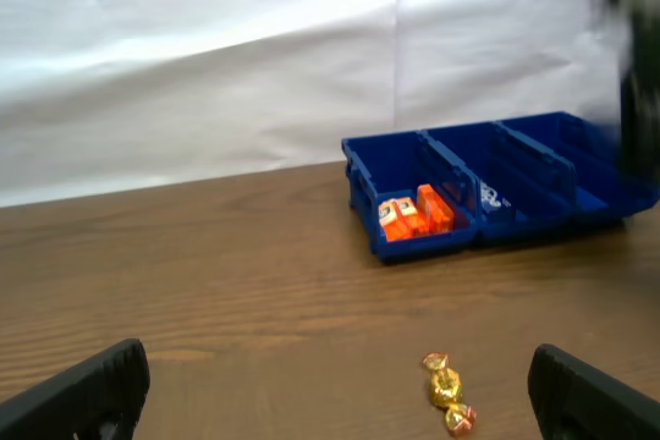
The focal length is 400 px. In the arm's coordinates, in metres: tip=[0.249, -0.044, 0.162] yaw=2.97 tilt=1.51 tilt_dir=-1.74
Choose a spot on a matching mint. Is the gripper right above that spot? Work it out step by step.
Matching mint: at (493, 194)
Going straight down, the gripper lands: below the image
Offset right in the image ~ 0.152 m
Offset up in the image ~ 0.344 m
Image right, in the arm's axes = (cos(yaw), sin(yaw)) = (cos(2.97), sin(2.97)) = (-0.985, 0.171)
Image up, in the arm's axes = (-sin(yaw), cos(yaw)) = (-0.171, -0.985)
Move = offset right * image right + offset up * image up = 0.152 * (-0.985, 0.171) + 0.344 * (-0.171, -0.985) = (-0.209, -0.313) m
New position = tip + move = (0.249, -0.044) + (-0.209, -0.313) = (0.040, -0.357) m
Distance to move = sqrt((-0.209)**2 + (-0.313)**2) = 0.376 m
Lined up (within 0.02 m)? 0.376 >= 0.02, so no
